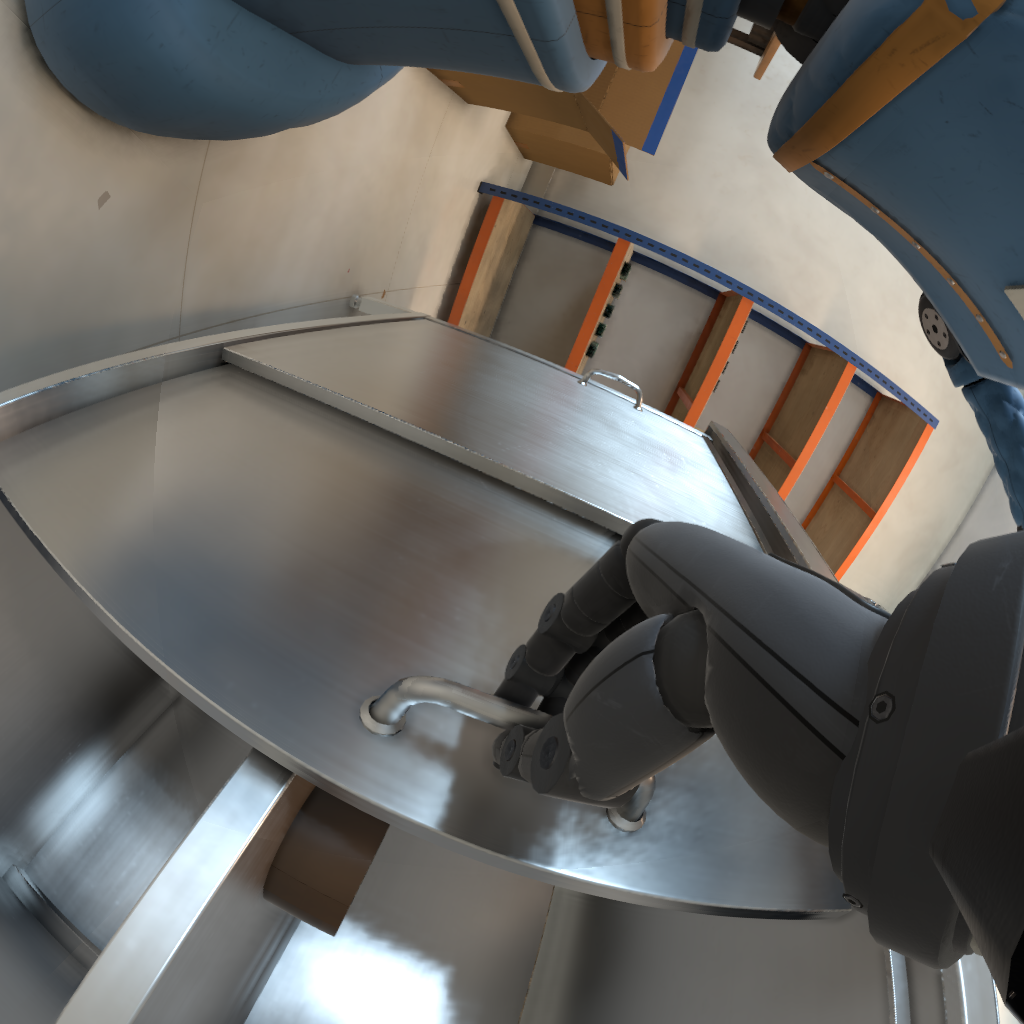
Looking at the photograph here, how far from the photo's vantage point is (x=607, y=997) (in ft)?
0.870

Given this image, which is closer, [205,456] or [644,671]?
[644,671]

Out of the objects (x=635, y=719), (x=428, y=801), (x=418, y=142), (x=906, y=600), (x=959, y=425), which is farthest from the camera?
(x=959, y=425)

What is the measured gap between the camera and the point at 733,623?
0.228ft

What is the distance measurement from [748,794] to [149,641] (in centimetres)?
31.7

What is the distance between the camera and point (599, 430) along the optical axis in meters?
0.610

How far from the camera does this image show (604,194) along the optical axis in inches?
59.16

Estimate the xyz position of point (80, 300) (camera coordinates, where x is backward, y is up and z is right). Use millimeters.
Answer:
(-330, 254, -519)

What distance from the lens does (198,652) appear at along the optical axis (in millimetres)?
166

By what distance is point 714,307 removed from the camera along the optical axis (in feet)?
5.181

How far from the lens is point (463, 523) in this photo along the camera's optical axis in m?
0.337

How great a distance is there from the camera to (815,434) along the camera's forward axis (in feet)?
4.203

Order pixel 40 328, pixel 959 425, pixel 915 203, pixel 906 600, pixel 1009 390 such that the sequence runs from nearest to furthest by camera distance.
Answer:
pixel 906 600, pixel 915 203, pixel 40 328, pixel 1009 390, pixel 959 425

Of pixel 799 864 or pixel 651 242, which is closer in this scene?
pixel 799 864

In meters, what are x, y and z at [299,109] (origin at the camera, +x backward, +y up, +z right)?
(-0.318, 0.435, -0.229)

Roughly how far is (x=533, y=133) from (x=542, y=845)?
5.420 feet

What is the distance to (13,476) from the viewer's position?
0.175 meters

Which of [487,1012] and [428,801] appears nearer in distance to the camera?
[428,801]

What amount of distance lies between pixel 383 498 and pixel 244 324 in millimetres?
590

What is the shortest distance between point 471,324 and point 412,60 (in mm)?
1284

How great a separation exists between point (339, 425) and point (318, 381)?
62mm

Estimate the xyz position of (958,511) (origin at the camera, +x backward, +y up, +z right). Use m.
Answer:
(-1.569, 0.003, 2.328)

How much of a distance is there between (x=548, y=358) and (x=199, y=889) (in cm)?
194.2
